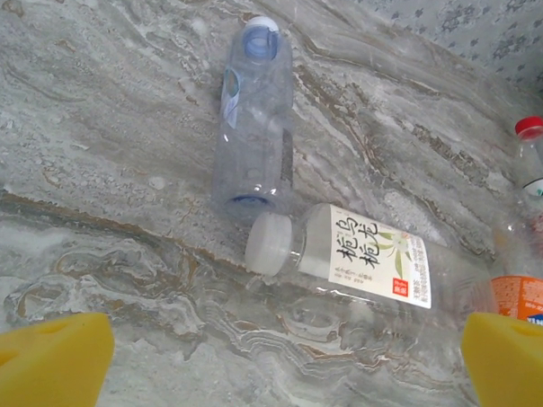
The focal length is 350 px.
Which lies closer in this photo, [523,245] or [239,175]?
[239,175]

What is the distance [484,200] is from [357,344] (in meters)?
0.257

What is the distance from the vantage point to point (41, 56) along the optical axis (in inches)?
9.86

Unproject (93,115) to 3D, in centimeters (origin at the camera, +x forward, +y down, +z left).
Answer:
(24.8, -6.2, 12.5)

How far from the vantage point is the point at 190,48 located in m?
0.311

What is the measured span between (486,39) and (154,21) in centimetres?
51.0

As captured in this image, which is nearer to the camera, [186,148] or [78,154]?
[78,154]

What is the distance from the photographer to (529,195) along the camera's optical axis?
1.318 ft

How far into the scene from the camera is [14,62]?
9.46 inches

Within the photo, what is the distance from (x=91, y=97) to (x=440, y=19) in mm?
502

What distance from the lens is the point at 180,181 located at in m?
0.254

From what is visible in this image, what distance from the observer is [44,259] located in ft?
0.657

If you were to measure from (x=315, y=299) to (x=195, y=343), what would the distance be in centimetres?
9.1

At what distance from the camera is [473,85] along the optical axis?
0.513 meters

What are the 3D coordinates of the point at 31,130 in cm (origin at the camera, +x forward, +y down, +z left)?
(22.6, -4.6, 15.3)

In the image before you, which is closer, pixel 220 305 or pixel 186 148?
pixel 220 305

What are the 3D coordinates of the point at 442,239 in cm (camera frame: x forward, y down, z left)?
(34.4, 3.6, -17.0)

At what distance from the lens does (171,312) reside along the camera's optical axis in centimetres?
21.6

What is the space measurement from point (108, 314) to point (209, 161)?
0.416ft

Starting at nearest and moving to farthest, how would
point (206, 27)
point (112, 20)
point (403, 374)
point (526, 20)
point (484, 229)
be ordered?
point (403, 374), point (112, 20), point (206, 27), point (484, 229), point (526, 20)

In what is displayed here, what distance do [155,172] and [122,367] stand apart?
12.4 centimetres

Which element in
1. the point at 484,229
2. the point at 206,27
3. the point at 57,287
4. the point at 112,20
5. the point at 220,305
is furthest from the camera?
the point at 484,229

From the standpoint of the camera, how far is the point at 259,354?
0.226 meters
